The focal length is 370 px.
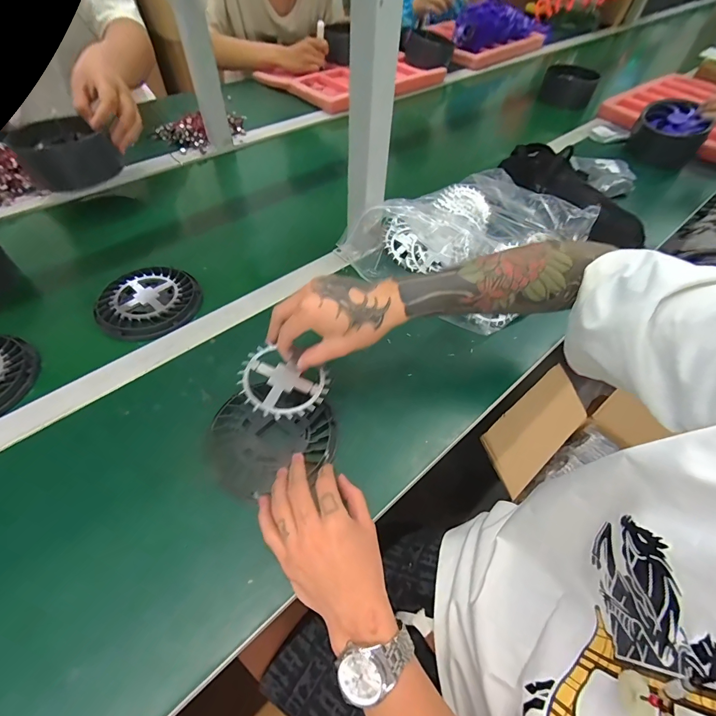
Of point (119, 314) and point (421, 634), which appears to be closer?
point (421, 634)

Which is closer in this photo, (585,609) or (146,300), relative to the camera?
(585,609)

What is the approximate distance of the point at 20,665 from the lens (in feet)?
0.898

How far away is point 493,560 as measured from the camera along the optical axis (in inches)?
16.56

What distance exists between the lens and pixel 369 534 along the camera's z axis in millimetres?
321

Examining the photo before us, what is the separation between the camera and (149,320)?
1.585ft

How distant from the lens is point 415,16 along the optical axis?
1.373 meters

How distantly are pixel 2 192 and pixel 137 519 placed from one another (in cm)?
69.0

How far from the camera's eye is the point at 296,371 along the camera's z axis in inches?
14.98

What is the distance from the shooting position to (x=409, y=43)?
1278mm

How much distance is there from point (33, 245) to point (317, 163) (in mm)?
949

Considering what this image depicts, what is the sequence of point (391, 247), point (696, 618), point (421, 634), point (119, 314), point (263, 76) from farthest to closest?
1. point (263, 76)
2. point (391, 247)
3. point (119, 314)
4. point (421, 634)
5. point (696, 618)

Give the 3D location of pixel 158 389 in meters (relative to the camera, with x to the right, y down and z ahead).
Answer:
(-0.230, 0.037, 0.425)

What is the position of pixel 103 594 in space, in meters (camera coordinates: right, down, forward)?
(-0.213, 0.198, 0.306)

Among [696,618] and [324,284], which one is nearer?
[696,618]

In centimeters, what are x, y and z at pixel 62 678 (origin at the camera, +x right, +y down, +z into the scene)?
(-22.0, 23.9, 27.1)

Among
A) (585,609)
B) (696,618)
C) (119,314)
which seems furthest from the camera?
(119,314)

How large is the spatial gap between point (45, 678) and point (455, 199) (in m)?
0.733

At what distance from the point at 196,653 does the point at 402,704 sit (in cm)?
16.1

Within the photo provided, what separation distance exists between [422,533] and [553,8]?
2592mm

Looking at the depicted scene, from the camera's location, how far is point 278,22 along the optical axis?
1230mm

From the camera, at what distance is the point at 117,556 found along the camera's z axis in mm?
326

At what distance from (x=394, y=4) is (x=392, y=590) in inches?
25.48
